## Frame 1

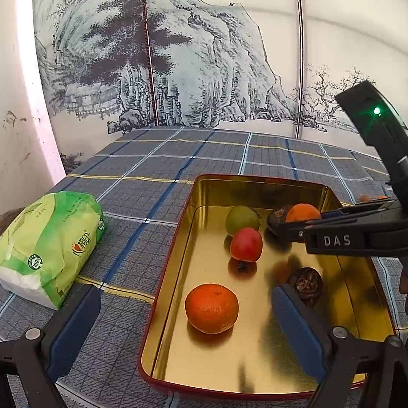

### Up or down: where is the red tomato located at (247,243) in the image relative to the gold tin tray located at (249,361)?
up

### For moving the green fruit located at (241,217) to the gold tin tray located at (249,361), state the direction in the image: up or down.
down

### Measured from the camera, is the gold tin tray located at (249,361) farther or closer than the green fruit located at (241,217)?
closer

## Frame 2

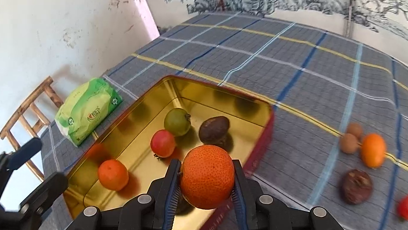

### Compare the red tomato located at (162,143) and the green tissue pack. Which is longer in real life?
green tissue pack

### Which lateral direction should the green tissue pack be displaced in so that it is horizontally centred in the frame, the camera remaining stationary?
right

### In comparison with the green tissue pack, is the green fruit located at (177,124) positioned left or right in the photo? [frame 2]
right

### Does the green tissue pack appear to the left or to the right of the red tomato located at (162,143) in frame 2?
left

